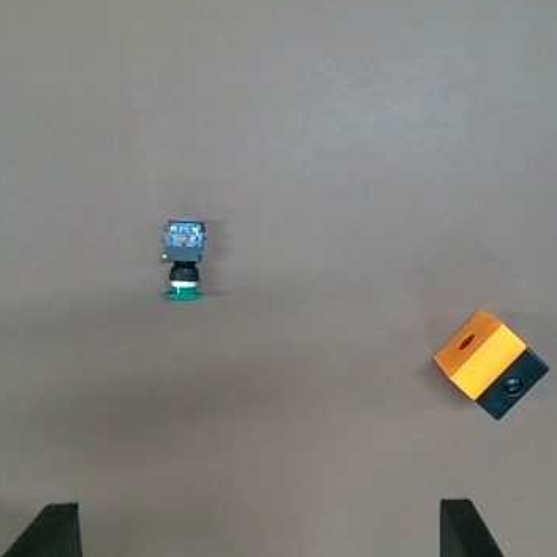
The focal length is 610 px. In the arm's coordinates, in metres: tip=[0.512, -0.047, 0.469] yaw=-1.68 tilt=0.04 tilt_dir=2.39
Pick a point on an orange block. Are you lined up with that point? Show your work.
Orange block: at (488, 363)
Spot straight below the gripper: (297, 277)
Error right in the image ≈ 0.179 m
Error up in the image ≈ -0.073 m
Image right, in the arm's axes = (cos(yaw), sin(yaw)) = (cos(-1.68), sin(-1.68)) = (-0.109, -0.994)
Image up, in the arm's axes = (-sin(yaw), cos(yaw)) = (0.994, -0.109)
Move = error right × image right + error up × image up = 0.179 × (-0.109, -0.994) + (-0.073) × (0.994, -0.109) = (-0.092, -0.170) m
Target = tip + move = (0.512, -0.047) + (-0.092, -0.170) = (0.420, -0.217) m
Distance to move = √((-0.092)² + (-0.170)²) = 0.193 m
Lined up (within 0.02 m)? 0.193 ≥ 0.02, so no
